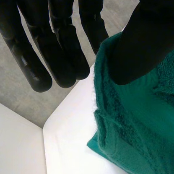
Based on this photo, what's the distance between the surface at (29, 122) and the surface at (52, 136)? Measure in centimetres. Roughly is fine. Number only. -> 15
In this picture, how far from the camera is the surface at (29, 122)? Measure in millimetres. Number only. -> 680
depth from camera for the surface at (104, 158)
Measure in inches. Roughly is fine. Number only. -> 14
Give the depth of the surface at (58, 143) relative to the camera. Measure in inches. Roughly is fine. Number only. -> 21
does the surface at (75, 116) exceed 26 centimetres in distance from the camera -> yes
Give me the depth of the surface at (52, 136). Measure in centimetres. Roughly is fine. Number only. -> 58
